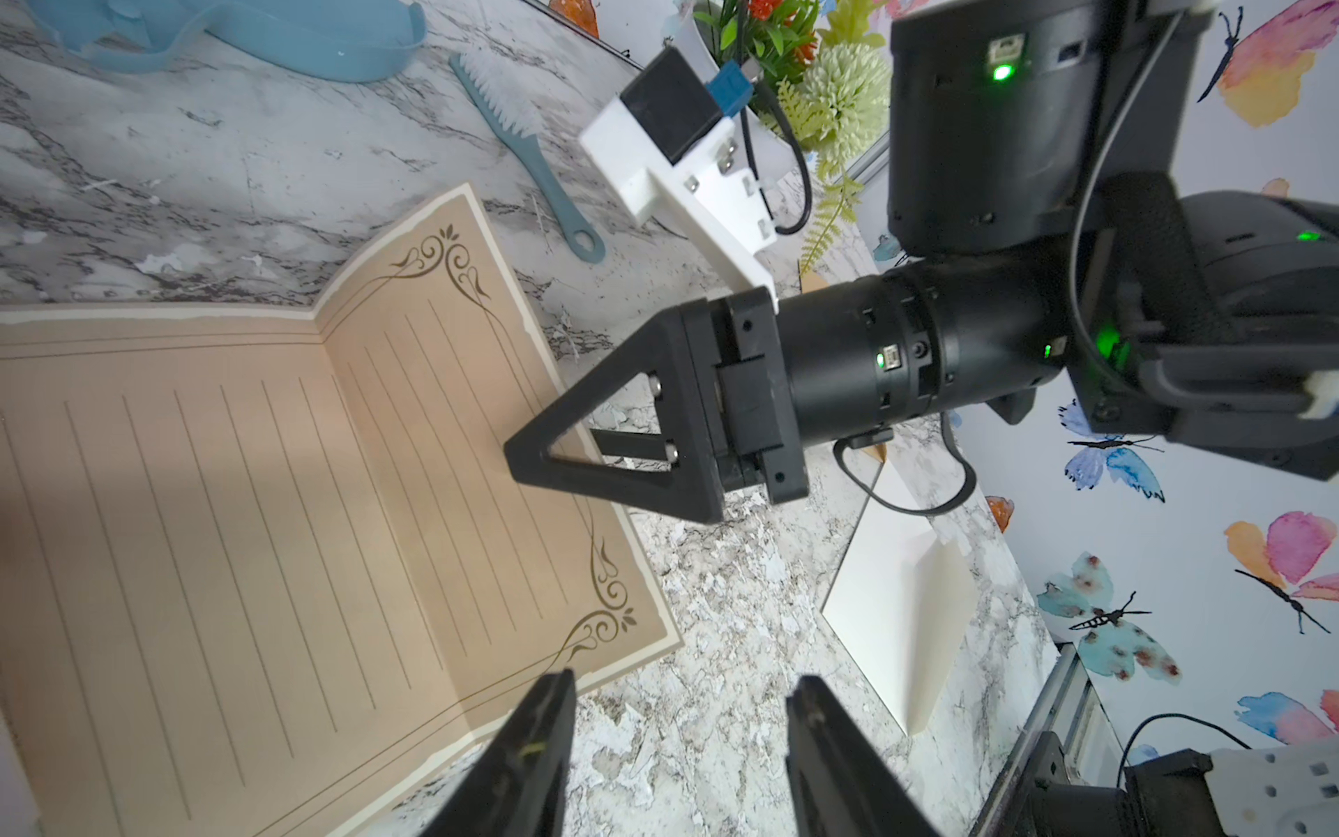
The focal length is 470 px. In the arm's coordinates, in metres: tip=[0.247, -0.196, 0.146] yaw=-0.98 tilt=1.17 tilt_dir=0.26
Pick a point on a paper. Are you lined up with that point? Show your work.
Paper: pixel (295, 594)
Spot straight below the gripper: (469, 725)
Gap right in the image ≈ -0.070 m
Gap up in the image ≈ 0.036 m
Image right, in the arm's axes = (cos(yaw), sin(yaw)) = (cos(-0.98), sin(-0.98)) = (0.557, -0.830)
Image up, in the arm's axes = (-sin(yaw), cos(yaw)) = (0.830, 0.557)
Move = gap right × image right + gap up × image up = -0.070 × (0.557, -0.830) + 0.036 × (0.830, 0.557) = (-0.009, 0.078) m
Goal = tip + move = (0.247, -0.196) + (-0.009, 0.078) = (0.238, -0.118) m
Distance to move = √((-0.009)² + 0.078²) = 0.079 m
Lined up (within 0.02 m)? 0.079 ≥ 0.02, so no
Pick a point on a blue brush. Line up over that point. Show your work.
Blue brush: pixel (481, 71)
Spot straight below the gripper: (469, 725)
Gap right in the image ≈ -0.084 m, after correcting for the viewing angle (in raw pixels, the point is right of the landing spot)
Gap up in the image ≈ 0.363 m
Image right, in the arm's axes = (cos(yaw), sin(yaw)) = (cos(-0.98), sin(-0.98)) = (0.557, -0.830)
Image up, in the arm's axes = (-sin(yaw), cos(yaw)) = (0.830, 0.557)
Move = gap right × image right + gap up × image up = -0.084 × (0.557, -0.830) + 0.363 × (0.830, 0.557) = (0.255, 0.272) m
Goal = tip + move = (0.247, -0.196) + (0.255, 0.272) = (0.502, 0.076) m
Distance to move = √(0.255² + 0.272²) = 0.373 m
Lined up to begin with (within 0.02 m)? 0.373 ≥ 0.02, so no
